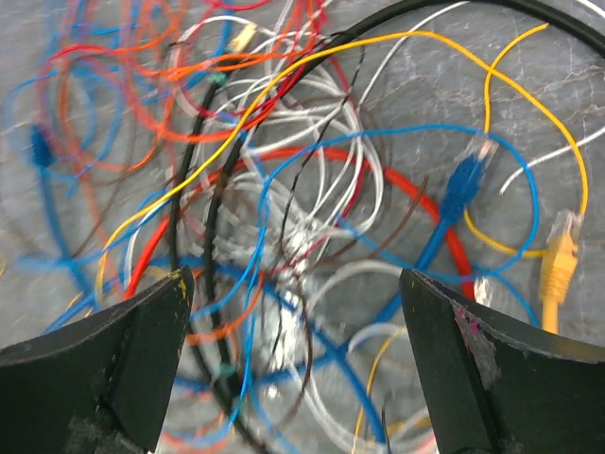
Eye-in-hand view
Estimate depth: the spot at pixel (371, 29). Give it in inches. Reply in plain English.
The spot at pixel (371, 29) is at a depth of 8.3 inches.
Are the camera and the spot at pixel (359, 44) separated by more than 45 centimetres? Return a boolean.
False
